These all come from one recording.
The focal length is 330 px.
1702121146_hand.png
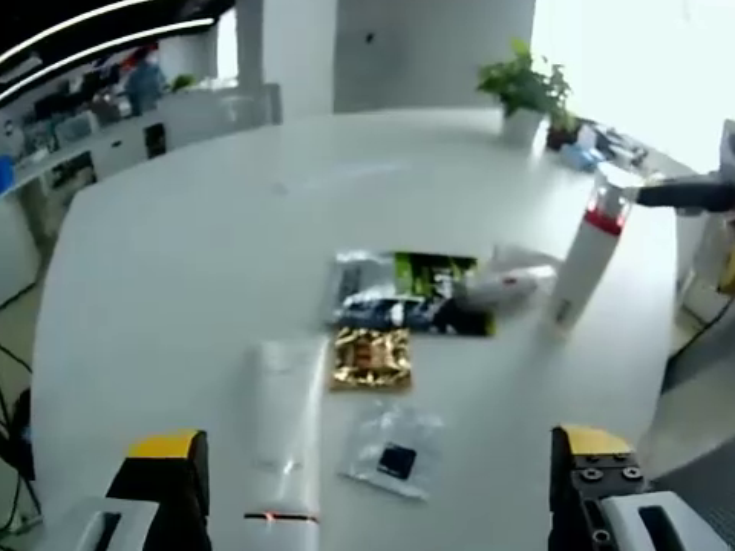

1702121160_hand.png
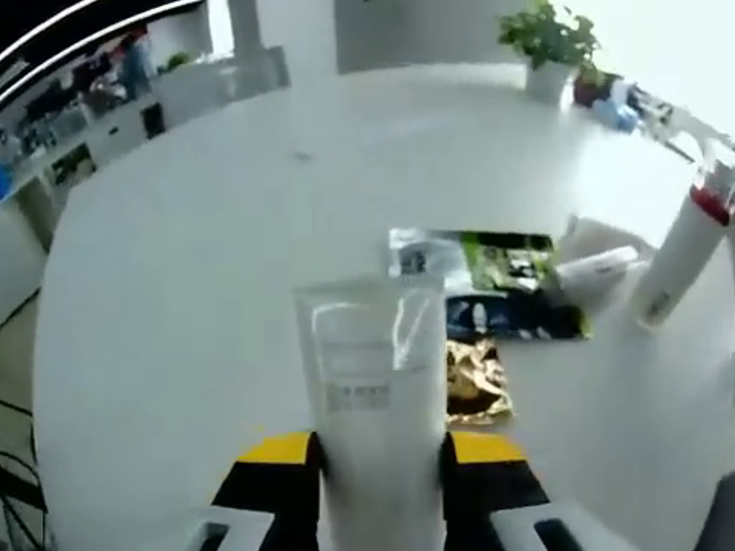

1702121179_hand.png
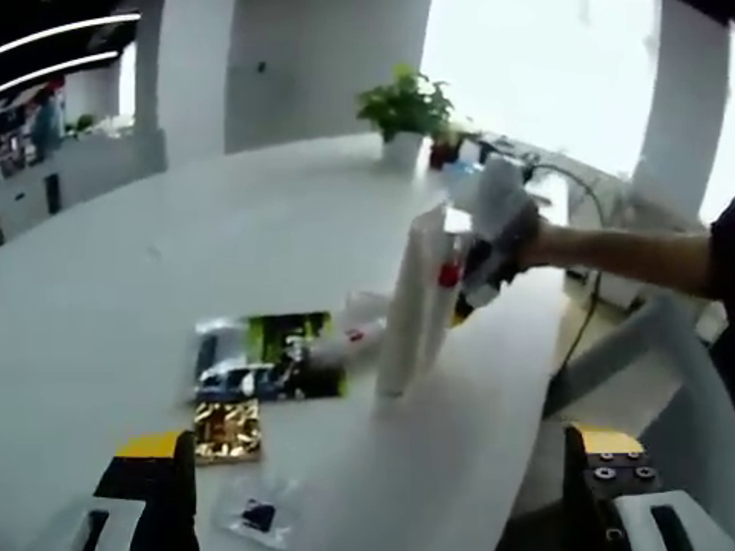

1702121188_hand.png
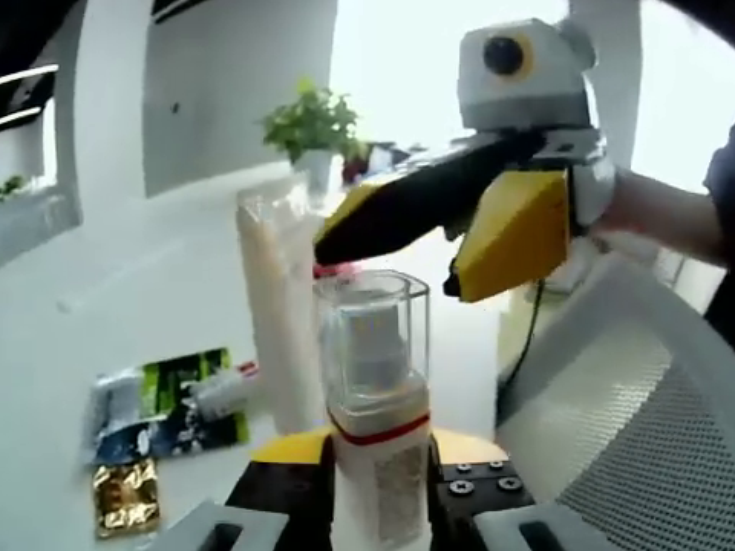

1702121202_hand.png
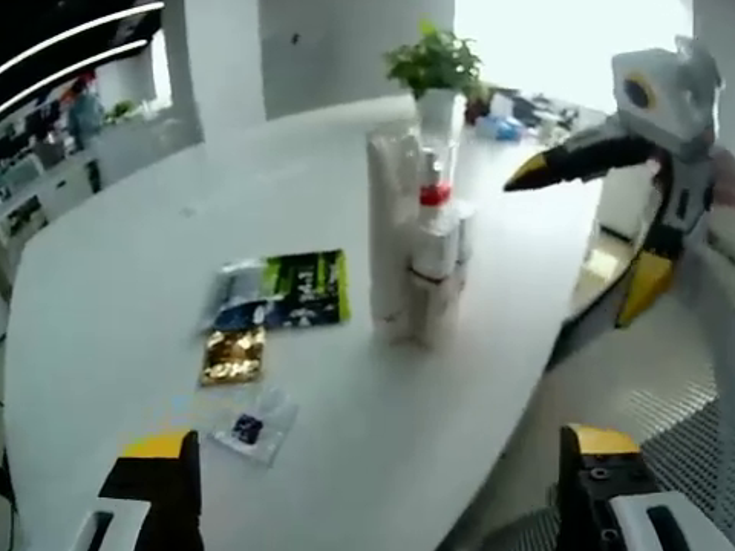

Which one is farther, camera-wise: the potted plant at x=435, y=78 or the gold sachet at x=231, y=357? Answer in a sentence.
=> Of the potted plant at x=435, y=78 and the gold sachet at x=231, y=357, the one sitting further away is the potted plant.
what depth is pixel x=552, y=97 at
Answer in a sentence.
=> The z-distance from the camera to pixel x=552, y=97 is 129.4 cm.
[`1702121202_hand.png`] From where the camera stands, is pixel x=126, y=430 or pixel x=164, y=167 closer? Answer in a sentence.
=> When pixel x=126, y=430 and pixel x=164, y=167 are compared by distance to the camera, the closer is pixel x=126, y=430.
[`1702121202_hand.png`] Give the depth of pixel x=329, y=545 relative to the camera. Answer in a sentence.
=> The z-distance from the camera to pixel x=329, y=545 is 15.5 cm.
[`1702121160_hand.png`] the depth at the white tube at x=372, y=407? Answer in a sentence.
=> From the lens, the white tube at x=372, y=407 is about 9.6 cm away.
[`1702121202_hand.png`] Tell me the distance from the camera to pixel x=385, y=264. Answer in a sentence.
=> Pixel x=385, y=264 lies at roughly 23.5 cm from the camera.
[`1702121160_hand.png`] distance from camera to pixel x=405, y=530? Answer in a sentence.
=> In camera coordinates, pixel x=405, y=530 has a depth of 9.8 cm.
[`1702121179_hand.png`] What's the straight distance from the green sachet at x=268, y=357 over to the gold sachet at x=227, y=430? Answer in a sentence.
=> The segment joining the green sachet at x=268, y=357 and the gold sachet at x=227, y=430 has a length of 9.2 cm.
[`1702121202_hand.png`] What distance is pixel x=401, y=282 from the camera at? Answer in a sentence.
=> The range from the camera to pixel x=401, y=282 is 24.8 cm.
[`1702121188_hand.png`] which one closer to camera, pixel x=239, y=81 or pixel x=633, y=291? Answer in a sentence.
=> Depth-wise, of pixel x=239, y=81 and pixel x=633, y=291, the nearer is pixel x=633, y=291.
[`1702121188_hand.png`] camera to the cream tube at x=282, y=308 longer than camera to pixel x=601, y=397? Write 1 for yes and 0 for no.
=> 0
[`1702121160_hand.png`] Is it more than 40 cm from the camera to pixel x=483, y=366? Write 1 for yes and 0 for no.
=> 0
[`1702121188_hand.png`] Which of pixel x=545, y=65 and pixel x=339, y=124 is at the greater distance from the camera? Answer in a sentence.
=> Of pixel x=545, y=65 and pixel x=339, y=124, the one with the larger depth is pixel x=339, y=124.
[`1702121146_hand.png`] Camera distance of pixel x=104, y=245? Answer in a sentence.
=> The distance from the camera to pixel x=104, y=245 is 39.3 cm.
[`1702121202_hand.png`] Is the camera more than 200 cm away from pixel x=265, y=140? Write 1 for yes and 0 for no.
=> 0
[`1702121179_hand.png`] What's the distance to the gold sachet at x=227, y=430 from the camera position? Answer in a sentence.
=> The gold sachet at x=227, y=430 appears at a camera distance of 23.4 cm.
